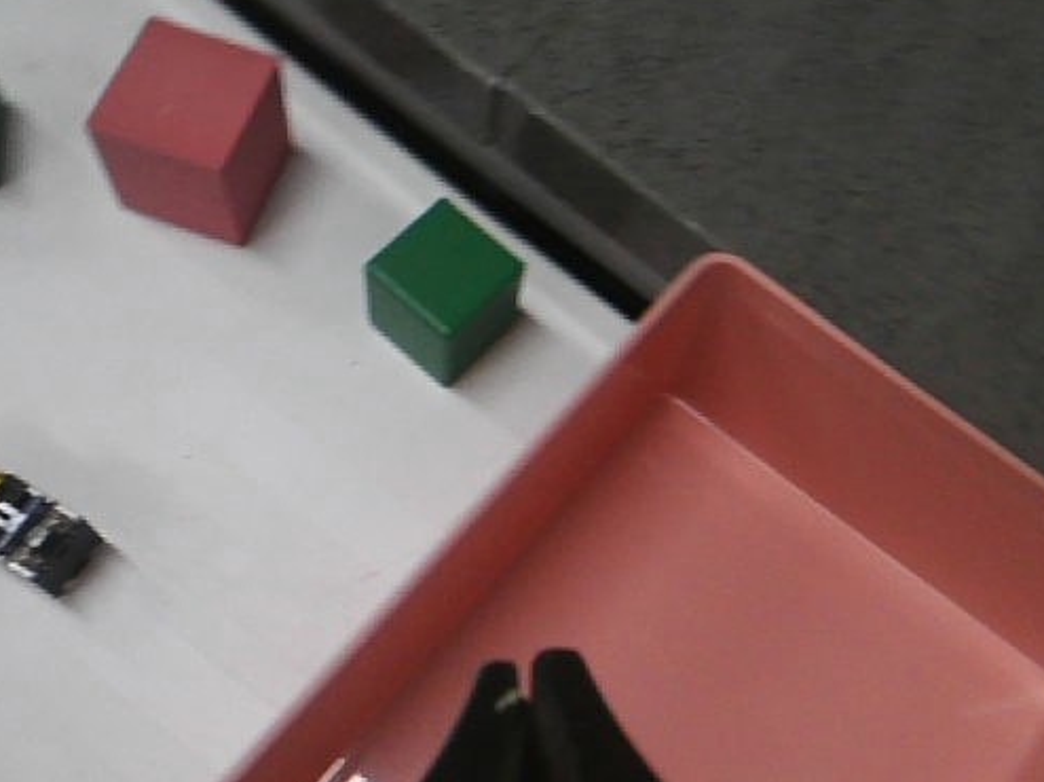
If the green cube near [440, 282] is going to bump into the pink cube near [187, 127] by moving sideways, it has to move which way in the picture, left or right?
left

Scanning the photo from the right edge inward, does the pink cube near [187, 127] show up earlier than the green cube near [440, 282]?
no

